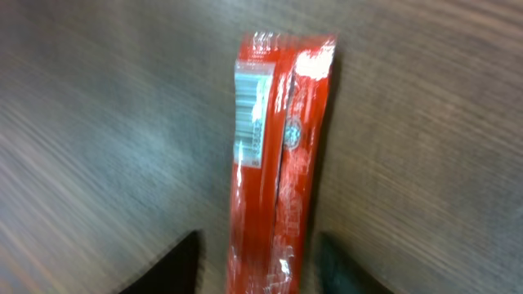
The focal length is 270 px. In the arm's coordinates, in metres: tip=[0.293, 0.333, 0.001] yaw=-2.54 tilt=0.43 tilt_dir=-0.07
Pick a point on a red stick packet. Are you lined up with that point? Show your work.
Red stick packet: pixel (282, 73)
Spot straight below the gripper: (258, 243)
Gap right in the image ≈ 0.009 m
Gap up in the image ≈ 0.058 m
Image right, in the arm's axes = (cos(yaw), sin(yaw)) = (cos(-2.54), sin(-2.54)) = (-0.824, -0.566)
Image up, in the arm's axes = (-sin(yaw), cos(yaw)) = (0.566, -0.824)
Move = gap right × image right + gap up × image up = 0.009 × (-0.824, -0.566) + 0.058 × (0.566, -0.824) = (0.025, -0.053) m
Goal = tip + move = (0.293, 0.333) + (0.025, -0.053) = (0.318, 0.280) m
Length of the move = √(0.025² + (-0.053)²) = 0.059 m
Lined up (within 0.02 m)? 0.059 ≥ 0.02, so no
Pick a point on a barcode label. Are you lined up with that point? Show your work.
Barcode label: pixel (253, 73)
Spot straight below the gripper: (258, 243)
Gap right in the image ≈ 0.001 m
Gap up in the image ≈ 0.059 m
Image right, in the arm's axes = (cos(yaw), sin(yaw)) = (cos(-2.54), sin(-2.54)) = (-0.824, -0.566)
Image up, in the arm's axes = (-sin(yaw), cos(yaw)) = (0.566, -0.824)
Move = gap right × image right + gap up × image up = 0.001 × (-0.824, -0.566) + 0.059 × (0.566, -0.824) = (0.033, -0.049) m
Goal = tip + move = (0.293, 0.333) + (0.033, -0.049) = (0.326, 0.284) m
Length of the move = √(0.033² + (-0.049)²) = 0.059 m
Lined up (within 0.02 m)? 0.059 ≥ 0.02, so no
